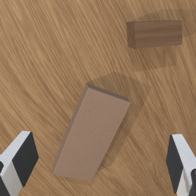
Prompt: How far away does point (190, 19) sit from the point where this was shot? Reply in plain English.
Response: I'd say 26.4 cm.

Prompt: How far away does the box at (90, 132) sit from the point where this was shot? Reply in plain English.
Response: I'd say 26.9 cm.

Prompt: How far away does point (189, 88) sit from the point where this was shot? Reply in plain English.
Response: I'd say 30.8 cm.

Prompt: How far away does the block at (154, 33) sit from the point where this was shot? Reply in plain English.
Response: I'd say 23.1 cm.

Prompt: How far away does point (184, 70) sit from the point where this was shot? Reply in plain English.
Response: I'd say 29.3 cm.

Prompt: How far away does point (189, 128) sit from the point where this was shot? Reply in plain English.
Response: I'd say 34.1 cm.

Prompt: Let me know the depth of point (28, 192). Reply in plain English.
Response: About 31.3 cm from the camera.

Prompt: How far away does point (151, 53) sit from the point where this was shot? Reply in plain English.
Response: About 27.0 cm.

